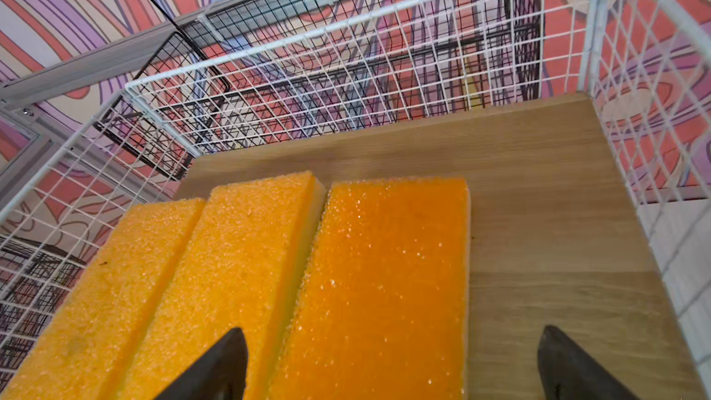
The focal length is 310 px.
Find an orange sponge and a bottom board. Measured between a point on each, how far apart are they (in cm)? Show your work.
Orange sponge: pixel (367, 382), depth ~ 10.5 cm
Bottom board: pixel (563, 269), depth ~ 12.2 cm
Offset in the image plane ~ 8.2 cm
Depth offset = 12.2 - 10.5 = 1.7 cm
Distance = sqrt(offset in the image plane**2 + depth offset**2) = sqrt(8.2**2 + 1.7**2) = 8.4 cm
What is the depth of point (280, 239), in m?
0.152
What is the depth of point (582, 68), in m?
0.162
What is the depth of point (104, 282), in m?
0.175
